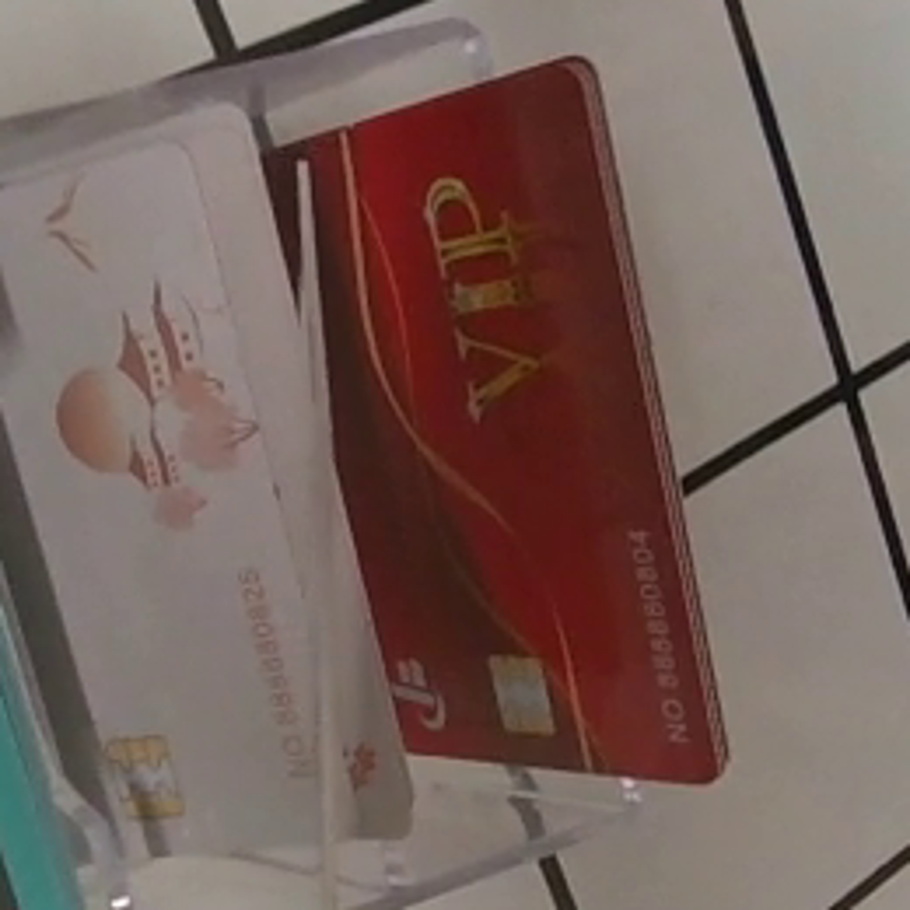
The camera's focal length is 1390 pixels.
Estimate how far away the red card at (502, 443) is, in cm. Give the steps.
True size ≈ 8.5 cm
Endpoints: (434, 98), (567, 771)
Size in the image = sqrt((567 - 434)^2 + (771 - 98)^2) = 686 px
Depth = focal length * true size / size in the image = 1390 * 8.5 / 686 = 17.2 cm
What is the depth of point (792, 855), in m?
0.28
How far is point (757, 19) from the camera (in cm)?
25.6
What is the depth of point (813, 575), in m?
0.27
